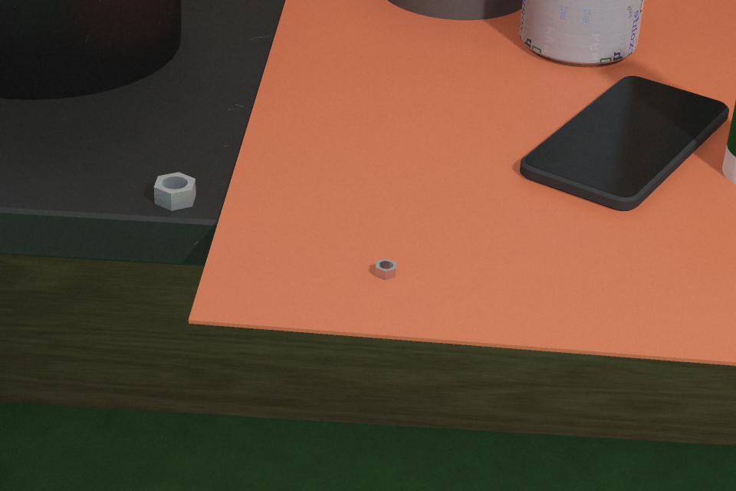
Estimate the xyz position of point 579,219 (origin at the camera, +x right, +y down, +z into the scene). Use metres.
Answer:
(0.108, -0.013, 0.731)

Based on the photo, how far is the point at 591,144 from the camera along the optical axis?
0.781 m

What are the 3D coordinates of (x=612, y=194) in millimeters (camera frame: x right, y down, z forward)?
(125, -26, 737)

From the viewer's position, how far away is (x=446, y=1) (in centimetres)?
92.9

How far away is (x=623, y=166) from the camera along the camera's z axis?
76.2cm

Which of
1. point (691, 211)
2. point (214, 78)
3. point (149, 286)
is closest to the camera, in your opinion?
point (691, 211)

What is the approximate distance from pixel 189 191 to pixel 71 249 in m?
0.068

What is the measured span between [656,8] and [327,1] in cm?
22.1

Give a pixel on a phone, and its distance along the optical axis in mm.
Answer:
(625, 143), 785 mm

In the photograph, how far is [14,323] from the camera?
161.0cm

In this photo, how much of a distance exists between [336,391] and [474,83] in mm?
835

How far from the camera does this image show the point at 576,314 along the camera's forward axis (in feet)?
2.163

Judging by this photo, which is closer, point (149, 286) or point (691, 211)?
point (691, 211)

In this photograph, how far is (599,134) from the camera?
792 mm

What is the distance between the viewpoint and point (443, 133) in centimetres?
80.2

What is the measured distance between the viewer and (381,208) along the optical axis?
0.731 metres

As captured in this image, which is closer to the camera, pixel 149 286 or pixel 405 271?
pixel 405 271

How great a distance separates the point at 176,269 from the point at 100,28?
2.528 ft
